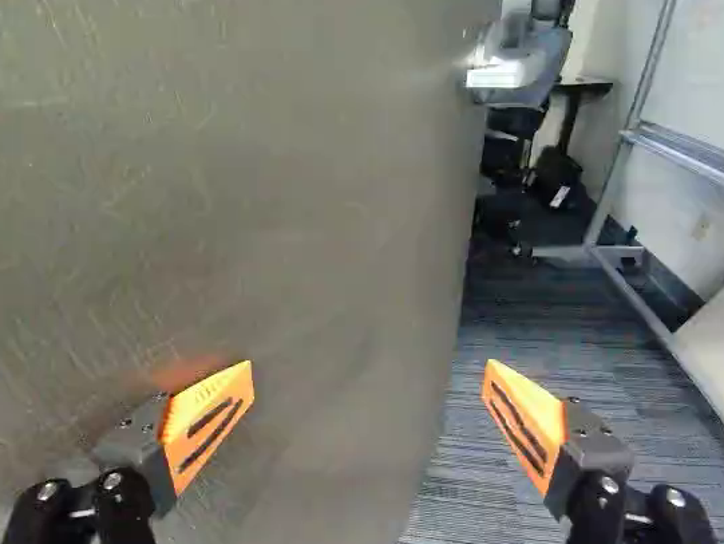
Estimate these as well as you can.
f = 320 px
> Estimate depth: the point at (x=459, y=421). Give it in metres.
1.051 metres or so.
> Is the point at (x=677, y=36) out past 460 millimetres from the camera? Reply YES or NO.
YES
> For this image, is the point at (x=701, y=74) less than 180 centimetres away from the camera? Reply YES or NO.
YES
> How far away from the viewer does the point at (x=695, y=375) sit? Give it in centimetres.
It's about 105.6 centimetres away.
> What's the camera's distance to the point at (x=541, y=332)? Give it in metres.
Approximately 1.360 metres.
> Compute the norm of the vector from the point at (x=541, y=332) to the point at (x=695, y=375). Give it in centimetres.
About 48.6 centimetres, straight-line.
